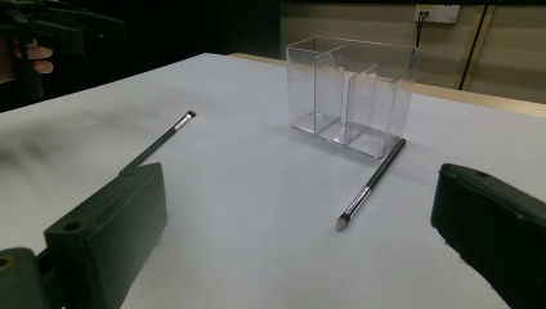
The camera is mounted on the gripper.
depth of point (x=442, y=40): 126.5 centimetres
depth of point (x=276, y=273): 19.2 centimetres
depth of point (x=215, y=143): 34.2 centimetres
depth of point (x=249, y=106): 42.7 centimetres
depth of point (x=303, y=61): 29.9 centimetres
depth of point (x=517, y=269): 6.0 centimetres
